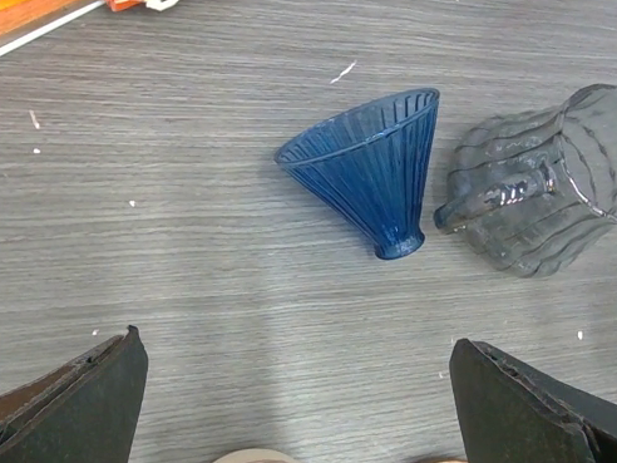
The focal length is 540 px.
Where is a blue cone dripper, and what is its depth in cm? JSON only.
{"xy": [358, 157], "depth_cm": 27.3}
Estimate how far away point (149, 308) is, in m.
0.294
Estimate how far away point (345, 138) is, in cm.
28.3
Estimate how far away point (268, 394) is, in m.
0.306
